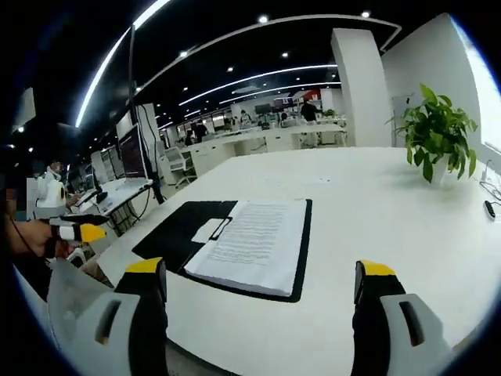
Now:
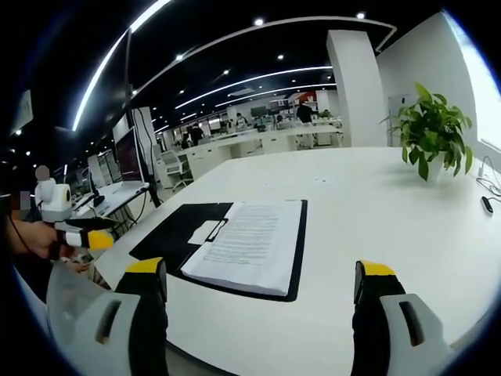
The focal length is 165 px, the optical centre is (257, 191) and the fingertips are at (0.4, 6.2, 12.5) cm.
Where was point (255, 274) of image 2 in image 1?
[259, 274]
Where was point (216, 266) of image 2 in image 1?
[220, 265]
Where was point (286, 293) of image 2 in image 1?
[290, 293]
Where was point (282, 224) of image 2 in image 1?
[287, 223]
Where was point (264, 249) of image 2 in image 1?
[268, 249]
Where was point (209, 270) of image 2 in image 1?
[213, 269]
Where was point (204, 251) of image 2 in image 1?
[208, 249]
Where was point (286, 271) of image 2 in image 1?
[290, 271]
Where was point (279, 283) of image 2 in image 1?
[283, 283]
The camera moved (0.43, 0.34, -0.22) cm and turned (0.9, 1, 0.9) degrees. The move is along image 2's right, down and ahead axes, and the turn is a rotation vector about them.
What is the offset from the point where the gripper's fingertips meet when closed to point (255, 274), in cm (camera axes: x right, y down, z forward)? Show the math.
Same point in image 1: (259, 274)
Lens distortion: small
Corrected for the turn = (259, 274) rotated by (-0.9, -1, -0.9) degrees = (257, 277)
Disparity in y = 277 - 274 = 3 px, too small to triangulate
Estimated depth ≈ 25.8 cm
Right of the camera ≈ -0.3 cm
Down from the camera ≈ 14.2 cm
From the fingertips = (right, down, depth) - fingertips = (-0.3, 14.2, 25.8) - (0.4, 6.2, 12.5) = (-0.7, 8.0, 13.3) cm
Between the fingers? no
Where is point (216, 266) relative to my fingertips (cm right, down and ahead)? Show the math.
Same point in image 1: (220, 265)
Lens distortion: small
Corrected for the turn = (220, 265) rotated by (-0.9, -1, -0.9) degrees = (218, 269)
Disparity in y = 269 - 266 = 3 px, too small to triangulate
Estimated depth ≈ 29.1 cm
Right of the camera ≈ -7.9 cm
Down from the camera ≈ 14.6 cm
From the fingertips = (right, down, depth) - fingertips = (-7.9, 14.6, 29.1) - (0.4, 6.2, 12.5) = (-8.3, 8.4, 16.6) cm
Between the fingers? no
